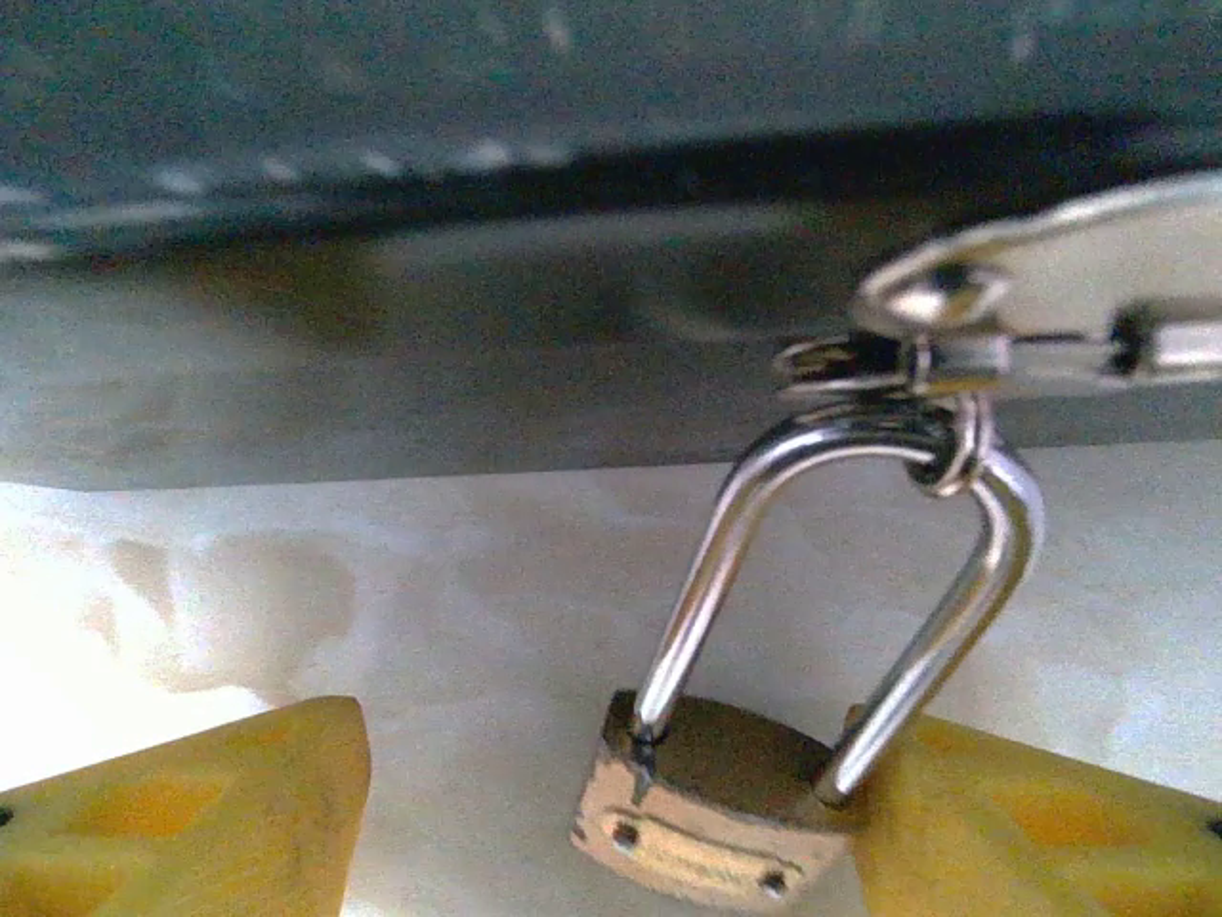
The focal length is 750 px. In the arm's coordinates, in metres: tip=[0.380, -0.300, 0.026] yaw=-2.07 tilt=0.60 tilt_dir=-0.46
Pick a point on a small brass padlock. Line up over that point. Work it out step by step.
Small brass padlock: at (716, 793)
Spot straight below the gripper: (604, 739)
Error right in the image ≈ 0.013 m
Error up in the image ≈ -0.003 m
Image right, in the arm's axes = (cos(yaw), sin(yaw)) = (cos(-2.07), sin(-2.07)) = (-0.479, -0.878)
Image up, in the arm's axes = (-sin(yaw), cos(yaw)) = (0.878, -0.479)
Move = error right × image right + error up × image up = 0.013 × (-0.479, -0.878) + (-0.003) × (0.878, -0.479) = (-0.009, -0.010) m
Target = tip + move = (0.380, -0.300) + (-0.009, -0.010) = (0.371, -0.310) m
Length of the move = √((-0.009)² + (-0.010)²) = 0.013 m
Lined up before the move (within 0.02 m)? 0.013 < 0.02, so yes
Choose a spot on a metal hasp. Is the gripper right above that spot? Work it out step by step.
Metal hasp: at (1032, 306)
Spot straight below the gripper: (604, 739)
Error right in the image ≈ 0.026 m
Error up in the image ≈ 0.036 m
Image right, in the arm's axes = (cos(yaw), sin(yaw)) = (cos(-2.07), sin(-2.07)) = (-0.479, -0.878)
Image up, in the arm's axes = (-sin(yaw), cos(yaw)) = (0.878, -0.479)
Move = error right × image right + error up × image up = 0.026 × (-0.479, -0.878) + 0.036 × (0.878, -0.479) = (0.019, -0.040) m
Target = tip + move = (0.380, -0.300) + (0.019, -0.040) = (0.399, -0.340) m
Length of the move = √(0.019² + (-0.040)²) = 0.044 m
Lined up (within 0.02 m)? 0.044 ≥ 0.02, so no
